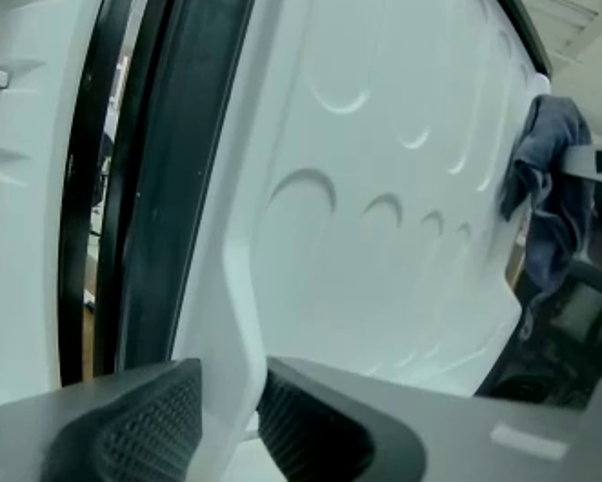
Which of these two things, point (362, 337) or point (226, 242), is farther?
point (362, 337)

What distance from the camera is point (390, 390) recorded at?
0.09 m

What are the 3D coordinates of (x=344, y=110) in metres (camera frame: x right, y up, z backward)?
(0.023, 0.063, -0.128)

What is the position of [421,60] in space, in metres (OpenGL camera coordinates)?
(0.078, 0.105, -0.148)

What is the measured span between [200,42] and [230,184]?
4.9cm

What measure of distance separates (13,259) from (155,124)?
3.86 inches

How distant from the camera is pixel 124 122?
74 mm

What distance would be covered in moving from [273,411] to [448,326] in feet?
0.89

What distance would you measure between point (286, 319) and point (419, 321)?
156mm

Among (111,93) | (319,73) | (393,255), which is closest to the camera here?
(111,93)

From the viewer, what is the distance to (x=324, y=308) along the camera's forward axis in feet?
0.56

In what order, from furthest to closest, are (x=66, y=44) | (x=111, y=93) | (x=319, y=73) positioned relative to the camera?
1. (x=319, y=73)
2. (x=111, y=93)
3. (x=66, y=44)

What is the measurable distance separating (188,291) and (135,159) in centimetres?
5.6

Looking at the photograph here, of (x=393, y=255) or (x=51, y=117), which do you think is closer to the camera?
(x=51, y=117)

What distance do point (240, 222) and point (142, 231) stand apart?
3.5 cm

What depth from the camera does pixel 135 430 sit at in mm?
65

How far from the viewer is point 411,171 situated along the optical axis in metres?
0.17

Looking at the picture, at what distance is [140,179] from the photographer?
3.11 inches

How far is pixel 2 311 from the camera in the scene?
0.09 m

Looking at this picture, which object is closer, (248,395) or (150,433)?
(150,433)

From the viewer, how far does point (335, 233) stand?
15.2cm

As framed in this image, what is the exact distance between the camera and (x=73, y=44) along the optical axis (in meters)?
0.07

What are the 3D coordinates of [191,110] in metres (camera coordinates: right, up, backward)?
(-0.034, 0.043, -0.078)
